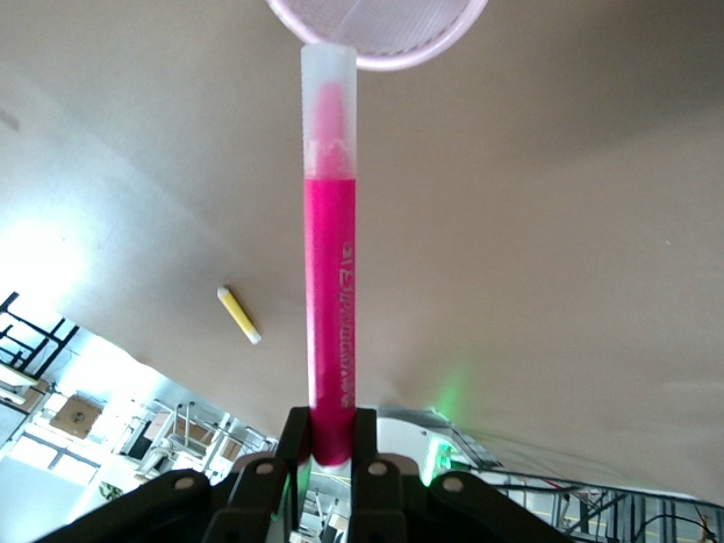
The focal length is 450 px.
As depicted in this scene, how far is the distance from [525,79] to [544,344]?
0.293 m

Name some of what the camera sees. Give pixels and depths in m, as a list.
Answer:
- magenta pen [330,259]: 0.121 m
- holder [374,27]: 0.184 m

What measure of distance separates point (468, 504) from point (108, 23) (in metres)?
0.397

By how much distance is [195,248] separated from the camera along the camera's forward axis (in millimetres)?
570

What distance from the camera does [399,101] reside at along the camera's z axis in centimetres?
29.8

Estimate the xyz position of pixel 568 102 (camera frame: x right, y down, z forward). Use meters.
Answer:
(0.120, -0.098, 0.258)

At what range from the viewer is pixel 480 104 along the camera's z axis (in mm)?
278

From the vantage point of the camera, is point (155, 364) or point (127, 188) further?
point (155, 364)

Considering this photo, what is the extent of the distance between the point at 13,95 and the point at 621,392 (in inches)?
27.69

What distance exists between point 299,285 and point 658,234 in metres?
0.377

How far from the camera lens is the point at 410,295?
478mm

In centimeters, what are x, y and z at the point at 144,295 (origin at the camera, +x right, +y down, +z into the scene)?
(-37.5, 4.2, 77.5)

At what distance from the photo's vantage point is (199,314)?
2.456 feet

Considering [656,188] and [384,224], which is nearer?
[656,188]

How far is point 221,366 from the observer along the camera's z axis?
94.9cm

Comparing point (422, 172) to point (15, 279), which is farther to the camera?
point (15, 279)

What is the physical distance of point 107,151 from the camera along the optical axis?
47.0 centimetres

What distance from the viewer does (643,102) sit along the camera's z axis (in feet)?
0.797
